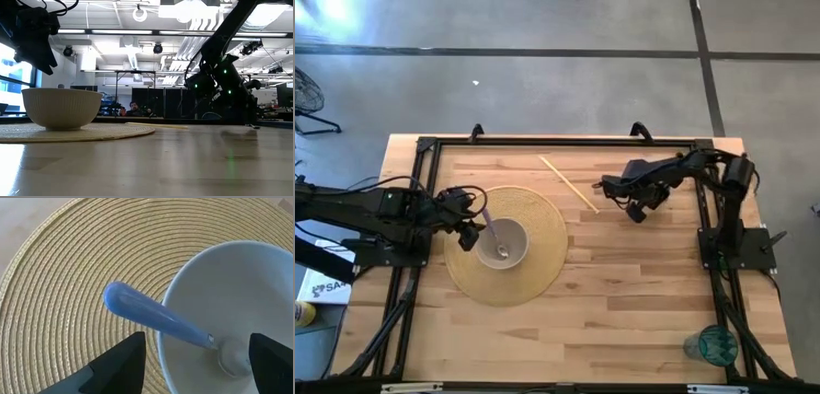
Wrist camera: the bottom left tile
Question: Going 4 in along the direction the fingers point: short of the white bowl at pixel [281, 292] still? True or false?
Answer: true

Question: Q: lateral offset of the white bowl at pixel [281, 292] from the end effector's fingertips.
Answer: Roughly 0.092 m right for the white bowl at pixel [281, 292].

